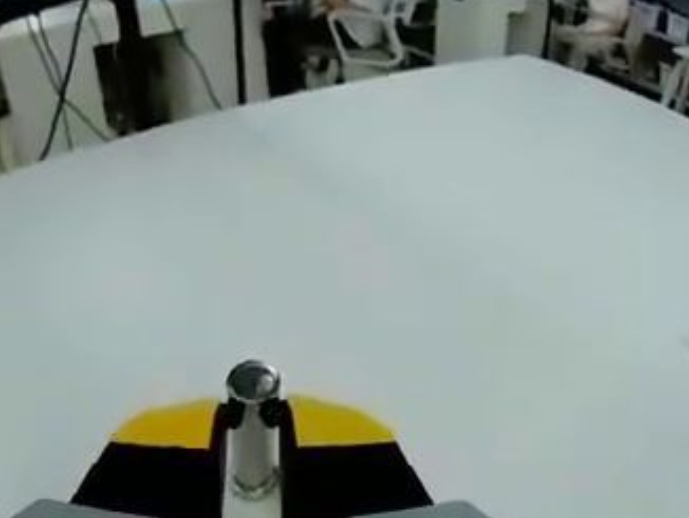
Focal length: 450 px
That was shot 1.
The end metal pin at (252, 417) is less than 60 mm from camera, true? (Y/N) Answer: N
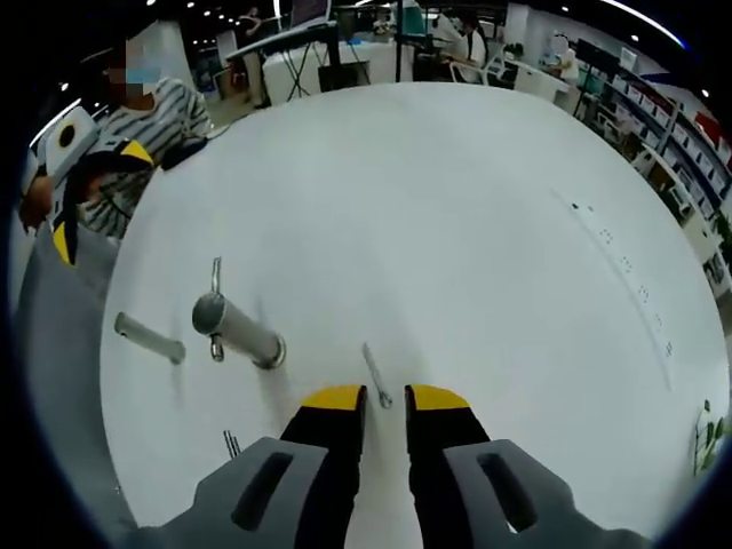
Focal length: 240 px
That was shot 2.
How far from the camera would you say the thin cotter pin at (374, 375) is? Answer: 131 mm
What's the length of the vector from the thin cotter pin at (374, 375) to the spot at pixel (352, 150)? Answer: 240 mm
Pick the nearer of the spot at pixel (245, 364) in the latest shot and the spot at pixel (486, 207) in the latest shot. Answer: The spot at pixel (245, 364) in the latest shot
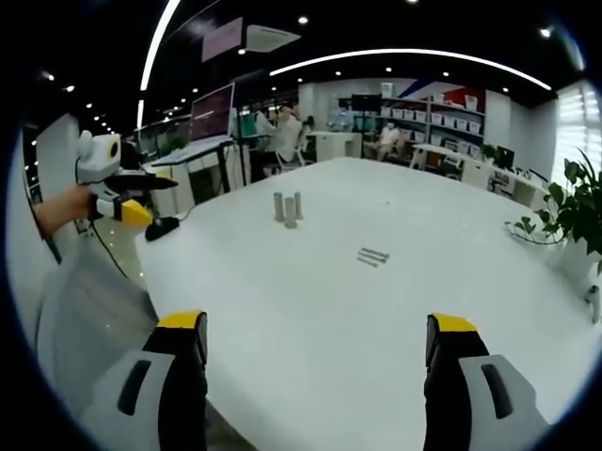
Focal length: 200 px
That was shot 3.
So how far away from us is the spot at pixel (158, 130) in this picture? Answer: 3488 mm
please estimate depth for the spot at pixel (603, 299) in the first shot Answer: 235 mm
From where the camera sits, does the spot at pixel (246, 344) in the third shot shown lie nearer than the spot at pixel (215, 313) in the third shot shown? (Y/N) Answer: Y
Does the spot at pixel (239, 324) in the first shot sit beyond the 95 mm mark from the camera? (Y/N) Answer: Y
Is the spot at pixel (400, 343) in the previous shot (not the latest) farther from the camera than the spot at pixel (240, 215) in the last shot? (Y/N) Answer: N
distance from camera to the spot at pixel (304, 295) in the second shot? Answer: 158 mm
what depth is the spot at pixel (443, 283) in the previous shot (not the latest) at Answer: 162 mm
